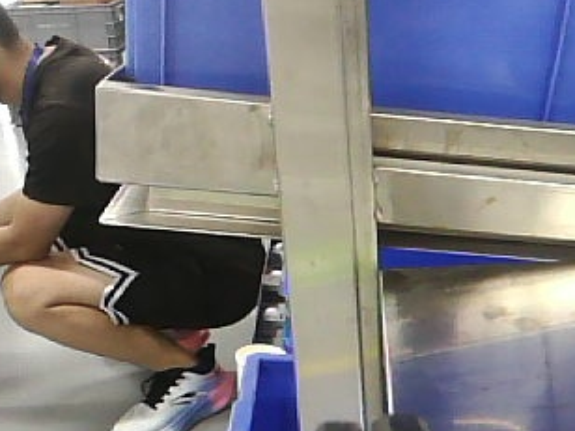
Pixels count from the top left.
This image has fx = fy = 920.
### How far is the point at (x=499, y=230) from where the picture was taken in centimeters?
64.0 cm

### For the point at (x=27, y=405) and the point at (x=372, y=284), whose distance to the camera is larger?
the point at (x=27, y=405)

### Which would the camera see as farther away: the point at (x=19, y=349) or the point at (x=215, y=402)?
the point at (x=19, y=349)

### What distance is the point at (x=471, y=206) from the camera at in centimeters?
64.0 cm

